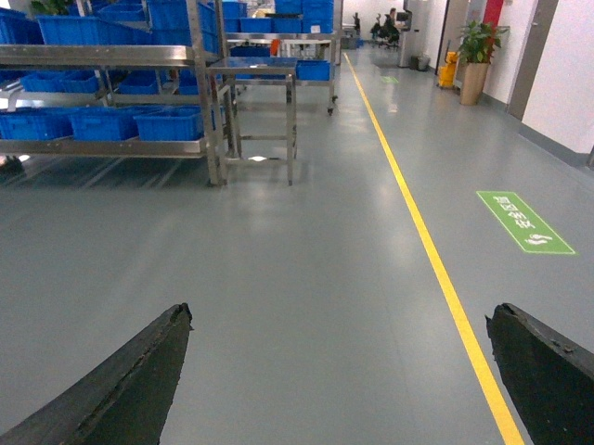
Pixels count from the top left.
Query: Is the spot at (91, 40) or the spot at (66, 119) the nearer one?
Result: I'd say the spot at (91, 40).
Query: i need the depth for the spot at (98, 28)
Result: I'd estimate 6.9ft.
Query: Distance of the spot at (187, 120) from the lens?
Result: The camera is 7.5ft from the spot at (187, 120).
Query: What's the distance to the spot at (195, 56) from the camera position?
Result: It's about 7.1ft away.
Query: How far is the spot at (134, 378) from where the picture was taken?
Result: Roughly 0.2ft.
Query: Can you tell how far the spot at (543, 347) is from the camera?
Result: That's 0.3ft.
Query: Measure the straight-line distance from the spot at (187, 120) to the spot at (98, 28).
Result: It's about 2.2ft.
